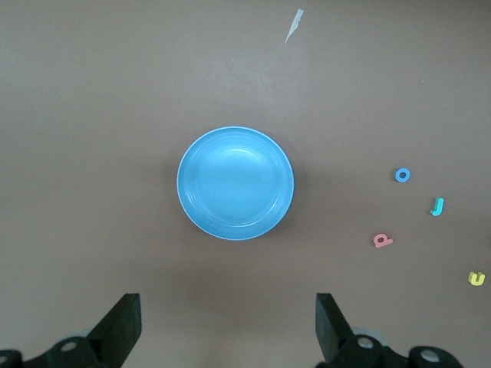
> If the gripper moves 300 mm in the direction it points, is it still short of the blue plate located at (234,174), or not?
yes
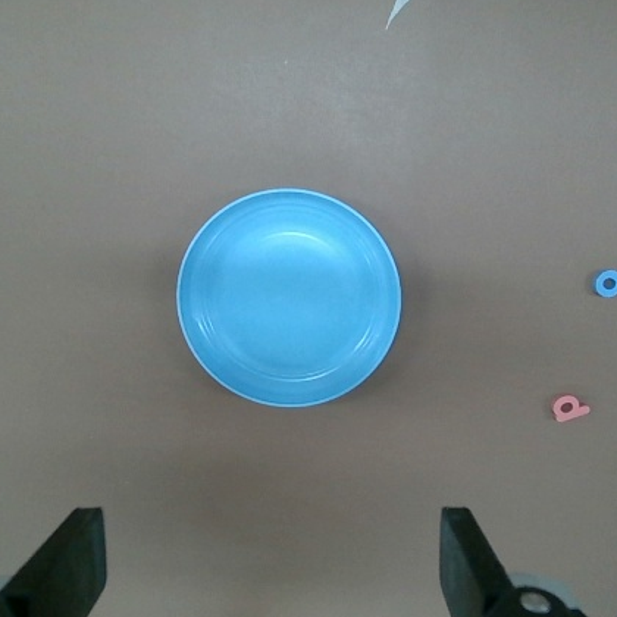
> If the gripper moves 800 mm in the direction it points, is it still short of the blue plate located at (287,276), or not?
no
